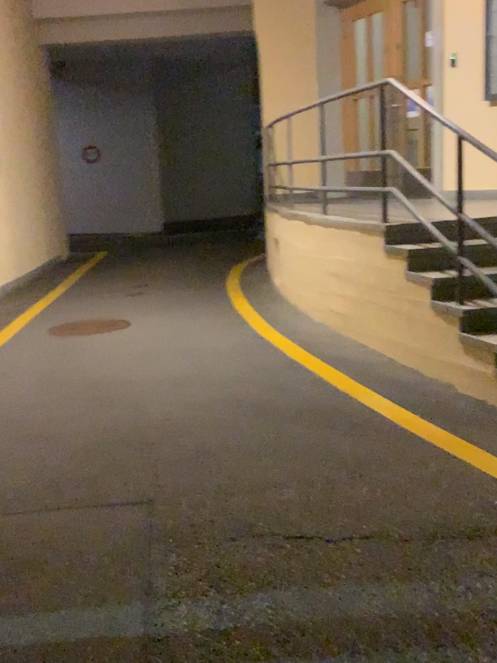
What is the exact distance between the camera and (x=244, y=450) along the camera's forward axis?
158 inches

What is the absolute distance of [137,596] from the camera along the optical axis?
2.77 metres

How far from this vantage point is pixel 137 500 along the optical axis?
3.49 m

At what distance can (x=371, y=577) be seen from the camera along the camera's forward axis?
2.83m

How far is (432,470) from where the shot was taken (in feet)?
12.1

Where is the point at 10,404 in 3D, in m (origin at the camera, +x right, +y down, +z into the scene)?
(-1.43, 0.44, 4.88)

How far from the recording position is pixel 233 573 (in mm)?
2887

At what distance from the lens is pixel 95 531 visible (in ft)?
10.6

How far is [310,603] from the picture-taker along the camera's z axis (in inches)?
106

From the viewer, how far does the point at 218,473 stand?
3735mm
